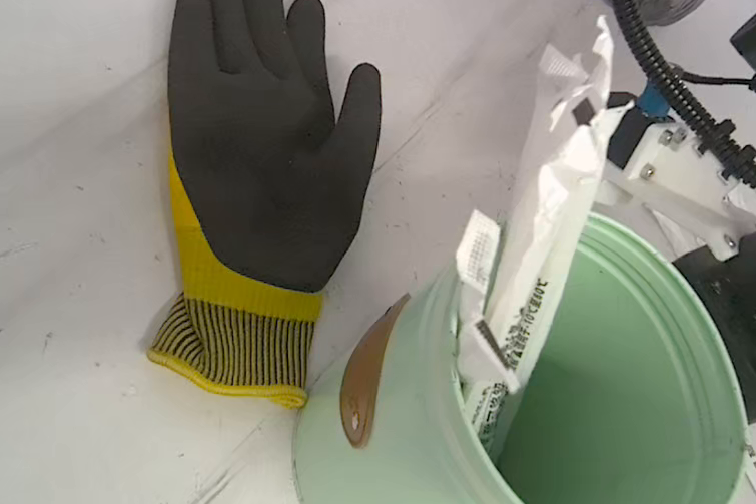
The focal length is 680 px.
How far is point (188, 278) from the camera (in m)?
0.32
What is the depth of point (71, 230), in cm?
31.9
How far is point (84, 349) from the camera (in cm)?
30.0
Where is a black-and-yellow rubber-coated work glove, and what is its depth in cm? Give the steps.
Position in the image: (272, 160)
Edges: (171, 175), (366, 188)
Apparent size = sqrt((366 - 171)^2 + (188 - 175)^2) = 195 px
True size ≈ 9.9 cm
Distance from the camera = focal length * true size / apparent size = 680 * 9.9 / 195 = 34.5 cm
